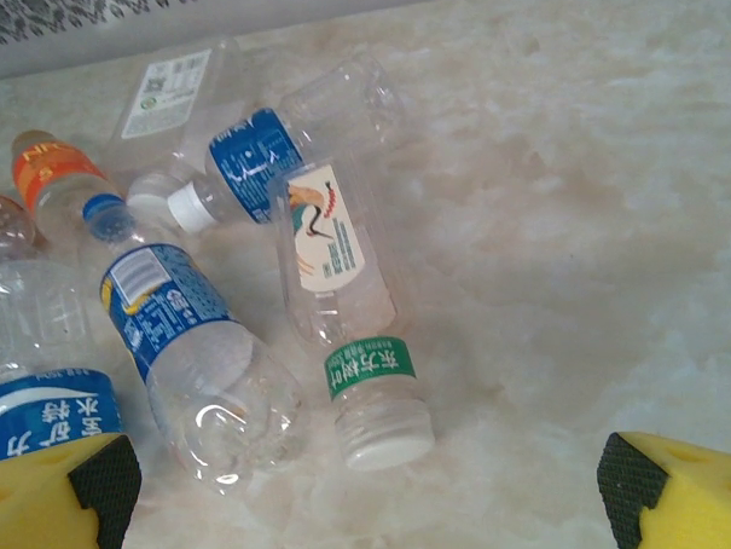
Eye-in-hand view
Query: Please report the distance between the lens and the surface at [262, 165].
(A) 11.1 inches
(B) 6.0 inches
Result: (A)
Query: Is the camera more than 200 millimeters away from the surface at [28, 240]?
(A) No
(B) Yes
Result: (B)
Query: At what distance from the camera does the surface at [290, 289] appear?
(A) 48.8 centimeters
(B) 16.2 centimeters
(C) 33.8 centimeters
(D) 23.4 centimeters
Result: (D)
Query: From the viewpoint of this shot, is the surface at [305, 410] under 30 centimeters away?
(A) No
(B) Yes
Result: (B)
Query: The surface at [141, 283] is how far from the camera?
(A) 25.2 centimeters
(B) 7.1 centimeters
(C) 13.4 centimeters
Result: (A)
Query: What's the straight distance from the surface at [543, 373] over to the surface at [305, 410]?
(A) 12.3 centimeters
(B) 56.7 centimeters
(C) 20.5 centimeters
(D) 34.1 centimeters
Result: (A)
